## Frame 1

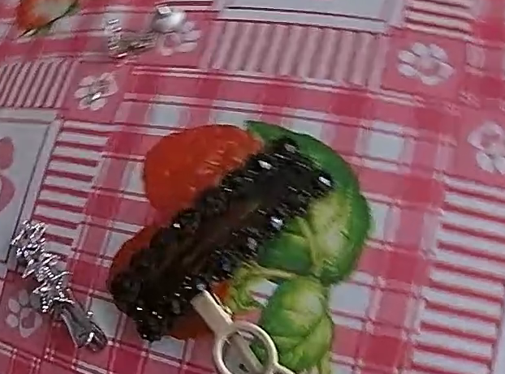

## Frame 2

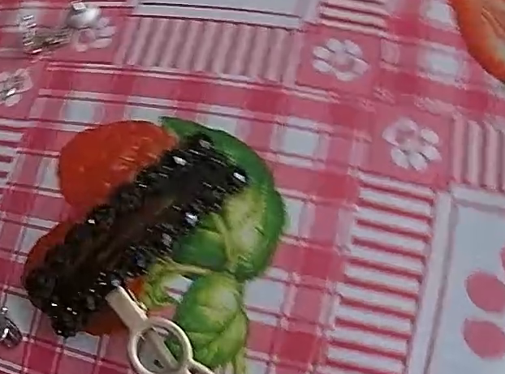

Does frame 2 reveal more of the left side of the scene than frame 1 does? no
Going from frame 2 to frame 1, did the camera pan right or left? left
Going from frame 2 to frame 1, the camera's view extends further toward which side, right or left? left
